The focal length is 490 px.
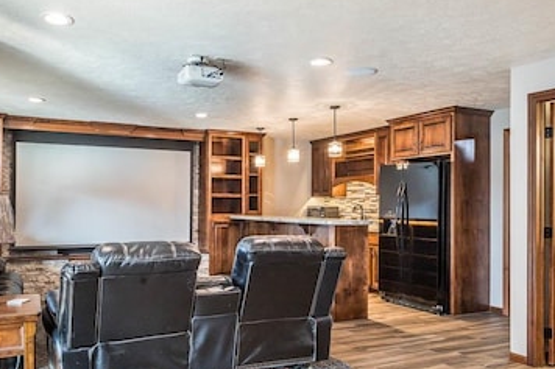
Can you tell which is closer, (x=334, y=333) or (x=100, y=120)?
(x=334, y=333)

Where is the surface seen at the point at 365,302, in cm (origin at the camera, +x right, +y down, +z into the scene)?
(93, 129, 547)

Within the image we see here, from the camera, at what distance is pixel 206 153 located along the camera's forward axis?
741cm

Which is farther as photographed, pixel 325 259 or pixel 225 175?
pixel 225 175

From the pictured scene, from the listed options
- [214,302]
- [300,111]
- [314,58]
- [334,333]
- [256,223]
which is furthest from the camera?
[256,223]

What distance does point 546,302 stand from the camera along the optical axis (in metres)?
4.03

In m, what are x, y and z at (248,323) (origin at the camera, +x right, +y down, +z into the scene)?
(-0.20, 0.94, 3.32)

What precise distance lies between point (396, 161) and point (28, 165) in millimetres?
4792

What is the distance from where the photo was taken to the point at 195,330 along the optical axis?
3.12 meters

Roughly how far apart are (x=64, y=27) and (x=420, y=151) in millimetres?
4375

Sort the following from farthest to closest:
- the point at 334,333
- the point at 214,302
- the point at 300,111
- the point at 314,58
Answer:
the point at 300,111 → the point at 334,333 → the point at 314,58 → the point at 214,302

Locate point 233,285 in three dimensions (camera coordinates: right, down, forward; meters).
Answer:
(-0.31, 0.68, 3.29)

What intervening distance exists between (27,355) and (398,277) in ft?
15.7

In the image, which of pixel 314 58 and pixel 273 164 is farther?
pixel 273 164

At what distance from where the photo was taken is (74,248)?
656 centimetres

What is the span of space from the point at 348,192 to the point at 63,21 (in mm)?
5846

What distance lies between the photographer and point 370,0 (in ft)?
8.93

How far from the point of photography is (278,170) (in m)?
8.37

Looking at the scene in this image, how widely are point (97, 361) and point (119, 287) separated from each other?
505 mm

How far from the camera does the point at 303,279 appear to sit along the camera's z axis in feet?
11.1

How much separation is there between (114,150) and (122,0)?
14.9ft

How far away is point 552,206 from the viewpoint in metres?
4.05

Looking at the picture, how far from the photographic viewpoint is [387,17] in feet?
9.78
